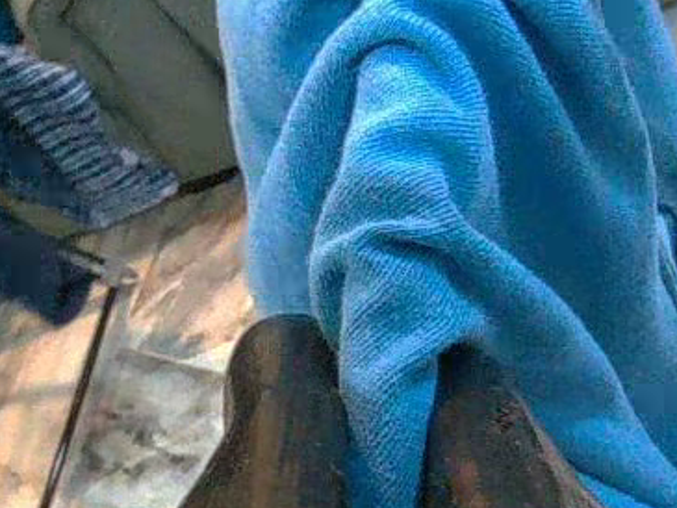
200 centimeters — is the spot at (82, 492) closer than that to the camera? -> yes
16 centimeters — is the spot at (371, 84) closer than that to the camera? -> yes
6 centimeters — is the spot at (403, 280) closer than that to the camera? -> no
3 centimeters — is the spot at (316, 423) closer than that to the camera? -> no
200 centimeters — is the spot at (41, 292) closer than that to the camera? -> yes
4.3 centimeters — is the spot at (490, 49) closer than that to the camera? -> no
